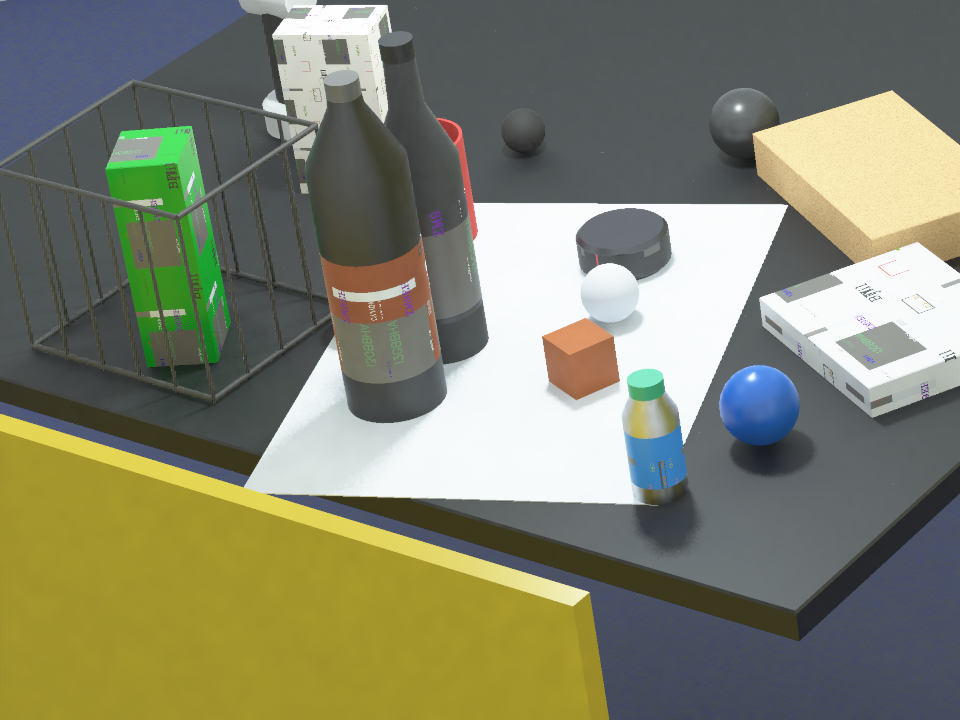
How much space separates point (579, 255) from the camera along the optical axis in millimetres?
3599

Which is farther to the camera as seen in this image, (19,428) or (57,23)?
(57,23)

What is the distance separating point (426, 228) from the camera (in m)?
3.433

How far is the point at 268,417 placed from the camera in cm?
346.5

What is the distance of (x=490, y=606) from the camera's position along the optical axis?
2880 mm

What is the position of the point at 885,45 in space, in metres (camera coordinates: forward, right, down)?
(3.931, 0.402, -0.312)

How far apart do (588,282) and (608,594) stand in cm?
90.0

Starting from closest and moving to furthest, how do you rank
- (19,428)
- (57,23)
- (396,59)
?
(19,428) → (396,59) → (57,23)

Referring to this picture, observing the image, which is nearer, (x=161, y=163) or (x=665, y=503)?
(x=665, y=503)

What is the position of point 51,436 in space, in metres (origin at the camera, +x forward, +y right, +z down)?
(3.140, -0.339, 0.061)

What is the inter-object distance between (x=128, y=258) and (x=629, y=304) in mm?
446

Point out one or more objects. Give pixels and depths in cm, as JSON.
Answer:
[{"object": "bottle", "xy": [653, 440], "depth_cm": 321.6}, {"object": "can", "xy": [625, 241], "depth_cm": 357.6}]

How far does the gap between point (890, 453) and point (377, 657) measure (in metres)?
0.519

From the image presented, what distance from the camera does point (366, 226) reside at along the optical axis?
3.329 metres

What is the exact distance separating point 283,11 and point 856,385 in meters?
0.819

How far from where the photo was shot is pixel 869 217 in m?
3.531

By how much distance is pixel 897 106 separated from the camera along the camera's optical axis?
3712 mm

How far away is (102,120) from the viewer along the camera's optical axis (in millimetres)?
3638
